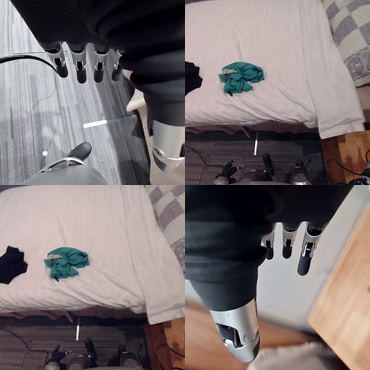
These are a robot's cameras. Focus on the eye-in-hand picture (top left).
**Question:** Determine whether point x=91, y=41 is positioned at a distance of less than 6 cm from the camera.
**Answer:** No.

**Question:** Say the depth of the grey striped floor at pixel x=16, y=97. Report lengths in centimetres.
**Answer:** 64.7 cm.

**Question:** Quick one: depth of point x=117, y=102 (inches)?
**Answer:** 27.3 in.

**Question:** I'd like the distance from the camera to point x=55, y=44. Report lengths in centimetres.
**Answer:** 10.8 cm.

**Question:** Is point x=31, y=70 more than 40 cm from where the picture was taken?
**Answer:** Yes.

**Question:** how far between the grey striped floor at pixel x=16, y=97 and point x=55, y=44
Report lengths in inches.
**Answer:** 25.6 in.

